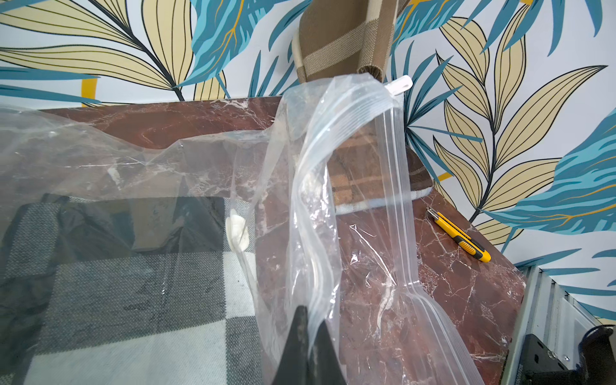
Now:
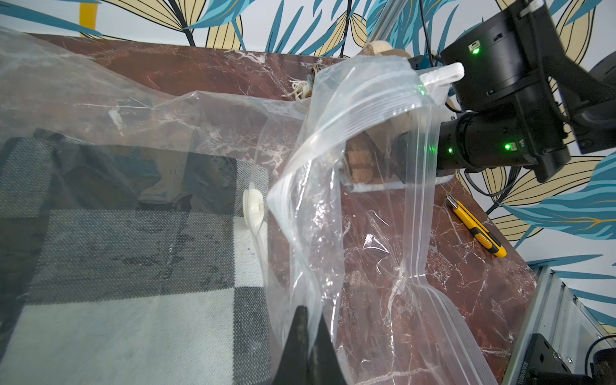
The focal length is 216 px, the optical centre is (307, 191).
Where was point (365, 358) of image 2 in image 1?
[356, 376]
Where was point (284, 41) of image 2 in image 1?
[264, 86]
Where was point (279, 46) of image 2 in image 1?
[260, 91]
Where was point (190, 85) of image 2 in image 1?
[180, 137]
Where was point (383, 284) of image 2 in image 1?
[371, 301]
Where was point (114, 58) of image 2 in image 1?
[111, 121]
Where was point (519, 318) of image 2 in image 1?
[513, 320]
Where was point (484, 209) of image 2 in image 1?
[467, 217]
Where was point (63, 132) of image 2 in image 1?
[67, 194]
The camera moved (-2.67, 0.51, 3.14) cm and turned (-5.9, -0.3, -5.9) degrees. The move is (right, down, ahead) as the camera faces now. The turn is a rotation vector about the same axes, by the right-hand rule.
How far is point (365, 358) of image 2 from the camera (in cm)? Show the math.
Same point in image 1: (356, 376)
Lens distortion: small, but non-square pixels can throw off triangulation
Depth by eye ≈ 26.0 cm
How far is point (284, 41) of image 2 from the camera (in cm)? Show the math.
Same point in image 1: (264, 86)
Lens distortion: small, but non-square pixels can throw off triangulation
Depth by eye ≈ 54.4 cm
